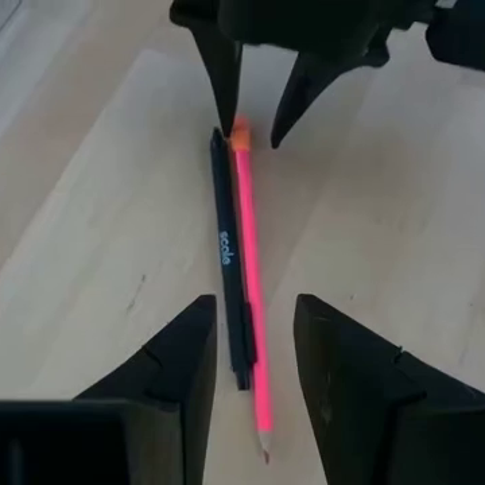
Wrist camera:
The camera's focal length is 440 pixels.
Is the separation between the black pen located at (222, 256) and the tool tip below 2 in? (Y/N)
N.
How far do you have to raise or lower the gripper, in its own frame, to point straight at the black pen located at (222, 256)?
1.1 in down.
